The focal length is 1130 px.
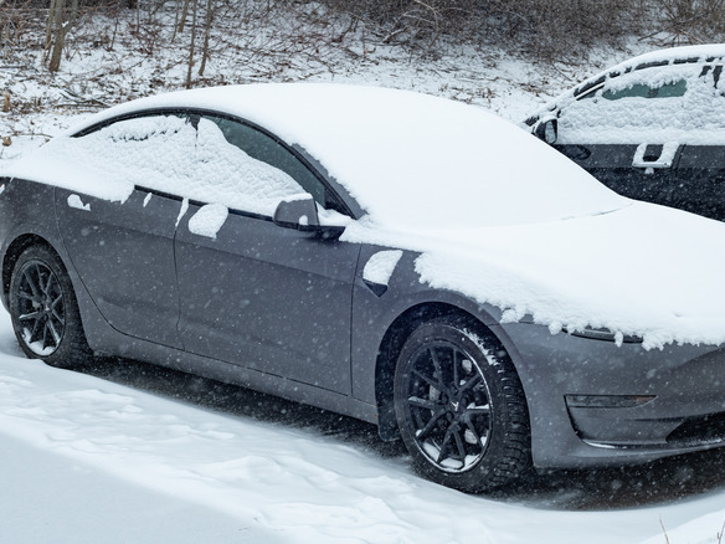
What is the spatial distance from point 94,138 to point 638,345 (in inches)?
135

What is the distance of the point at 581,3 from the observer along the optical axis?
21.2m

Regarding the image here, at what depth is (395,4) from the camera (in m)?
19.9

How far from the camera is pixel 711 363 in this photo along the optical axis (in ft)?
14.0

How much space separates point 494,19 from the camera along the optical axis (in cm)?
2070

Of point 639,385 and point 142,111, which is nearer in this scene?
point 639,385

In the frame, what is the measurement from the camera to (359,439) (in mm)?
5235

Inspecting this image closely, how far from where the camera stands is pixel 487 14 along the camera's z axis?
2064cm

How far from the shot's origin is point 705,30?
71.6ft

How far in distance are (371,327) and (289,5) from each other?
52.2 ft

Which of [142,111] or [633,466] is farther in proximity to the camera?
[142,111]

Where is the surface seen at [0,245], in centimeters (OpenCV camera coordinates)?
(-203, -15, 645)

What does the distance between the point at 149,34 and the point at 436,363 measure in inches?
576

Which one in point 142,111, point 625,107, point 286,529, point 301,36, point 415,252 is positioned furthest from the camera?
point 301,36

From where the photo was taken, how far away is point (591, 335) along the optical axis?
419 centimetres

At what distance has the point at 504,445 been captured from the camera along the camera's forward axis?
4306 millimetres

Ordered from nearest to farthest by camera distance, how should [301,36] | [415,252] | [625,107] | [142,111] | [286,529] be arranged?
[286,529]
[415,252]
[142,111]
[625,107]
[301,36]

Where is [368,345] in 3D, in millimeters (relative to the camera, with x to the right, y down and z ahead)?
(24, 308, 4733)

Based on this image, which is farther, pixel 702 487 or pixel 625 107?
pixel 625 107

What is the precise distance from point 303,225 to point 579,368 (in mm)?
1407

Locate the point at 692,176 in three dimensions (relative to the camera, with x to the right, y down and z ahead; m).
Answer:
(1.99, -0.57, 6.78)

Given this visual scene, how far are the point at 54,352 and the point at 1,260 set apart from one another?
25.8 inches

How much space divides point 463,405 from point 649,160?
3.14 m
